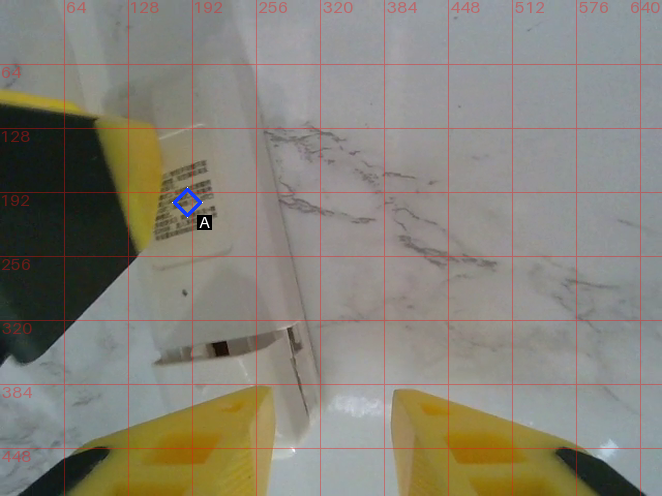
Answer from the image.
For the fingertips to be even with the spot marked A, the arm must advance 5 centimetres.
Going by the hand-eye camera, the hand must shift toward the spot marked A up.
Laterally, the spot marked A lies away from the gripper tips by 5 centimetres left.
